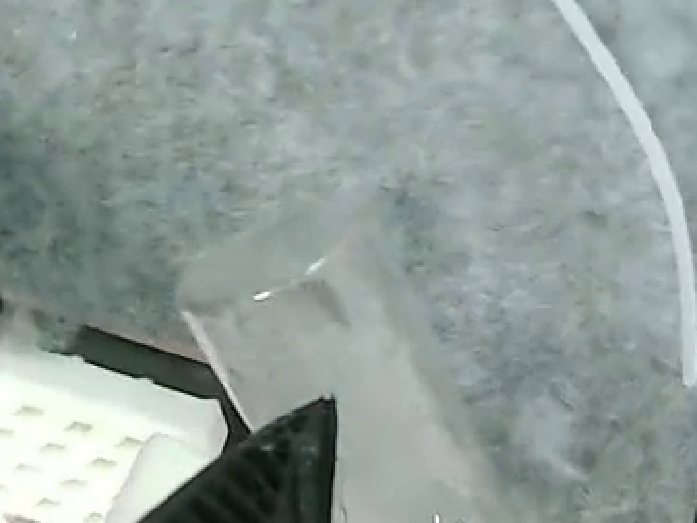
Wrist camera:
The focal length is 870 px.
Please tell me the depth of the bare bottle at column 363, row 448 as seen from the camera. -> 217 millimetres.
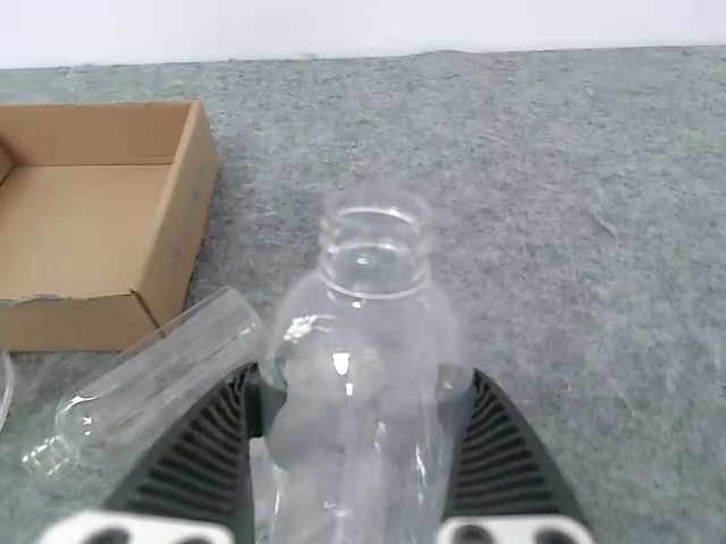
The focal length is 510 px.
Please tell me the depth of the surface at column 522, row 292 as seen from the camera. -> 296 millimetres.
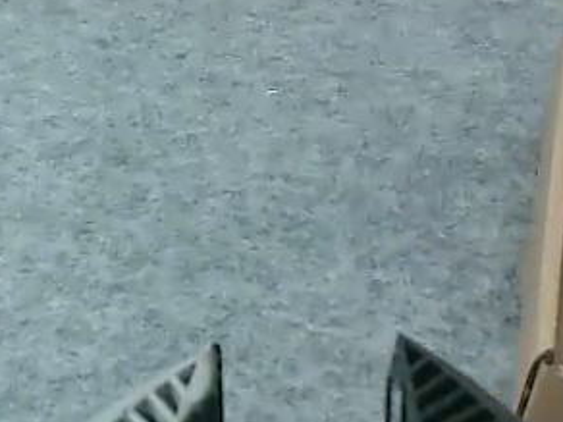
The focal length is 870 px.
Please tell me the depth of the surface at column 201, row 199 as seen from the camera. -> 307 millimetres.
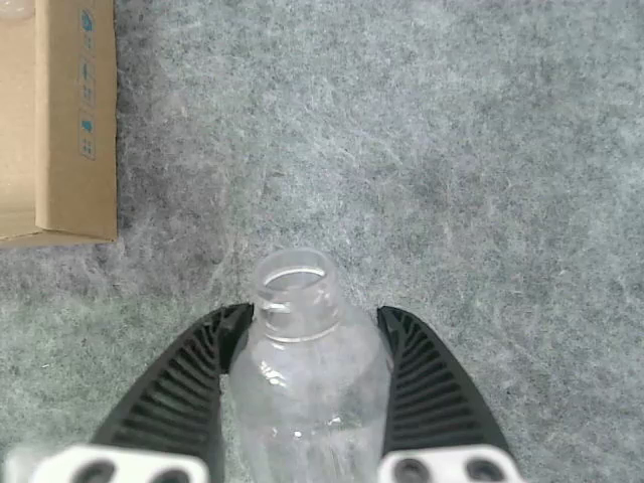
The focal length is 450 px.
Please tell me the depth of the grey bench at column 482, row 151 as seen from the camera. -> 216 millimetres.
